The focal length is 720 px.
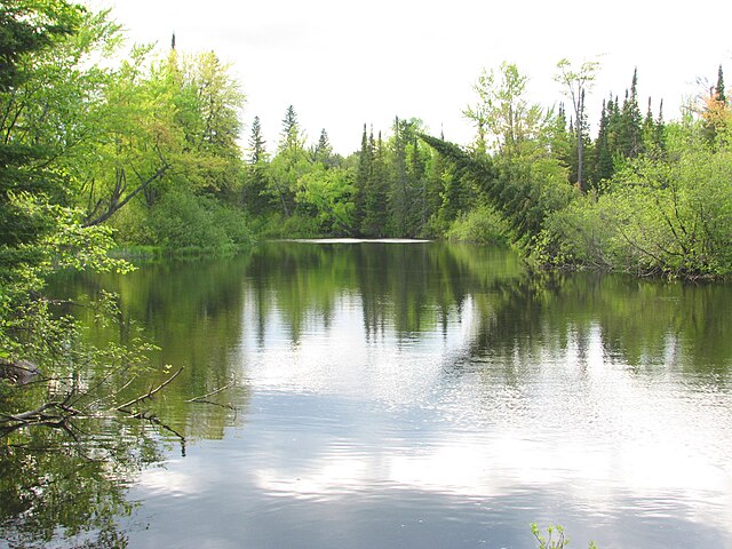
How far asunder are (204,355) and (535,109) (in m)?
44.2

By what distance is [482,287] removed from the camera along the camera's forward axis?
2775 centimetres

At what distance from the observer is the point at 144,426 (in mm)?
9562

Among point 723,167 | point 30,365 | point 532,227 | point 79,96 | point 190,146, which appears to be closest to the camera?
point 30,365

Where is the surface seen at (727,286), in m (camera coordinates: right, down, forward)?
(13.23, 0.44, 26.17)

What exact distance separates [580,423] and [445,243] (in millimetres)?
61532

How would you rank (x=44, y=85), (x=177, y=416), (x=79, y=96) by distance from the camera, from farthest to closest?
(x=79, y=96), (x=44, y=85), (x=177, y=416)

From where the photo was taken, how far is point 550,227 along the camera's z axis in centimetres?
3528

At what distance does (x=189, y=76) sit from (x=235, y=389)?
45661 mm

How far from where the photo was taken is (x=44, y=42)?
8.57m

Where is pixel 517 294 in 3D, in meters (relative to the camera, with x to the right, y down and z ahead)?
(5.40, 0.71, 25.53)

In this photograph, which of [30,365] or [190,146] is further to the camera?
[190,146]

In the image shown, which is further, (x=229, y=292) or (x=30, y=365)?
(x=229, y=292)

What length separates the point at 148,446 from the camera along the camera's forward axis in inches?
344

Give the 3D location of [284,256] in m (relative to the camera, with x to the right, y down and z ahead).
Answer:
(-5.63, -1.22, 49.31)

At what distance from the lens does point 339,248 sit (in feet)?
201

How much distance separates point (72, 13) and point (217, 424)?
6288mm

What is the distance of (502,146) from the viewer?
178 feet

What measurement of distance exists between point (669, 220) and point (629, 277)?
159 inches

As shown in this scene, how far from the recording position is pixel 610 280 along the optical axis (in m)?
30.1

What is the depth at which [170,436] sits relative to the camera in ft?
30.0

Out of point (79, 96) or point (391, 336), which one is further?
point (79, 96)

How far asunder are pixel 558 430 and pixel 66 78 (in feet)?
67.1
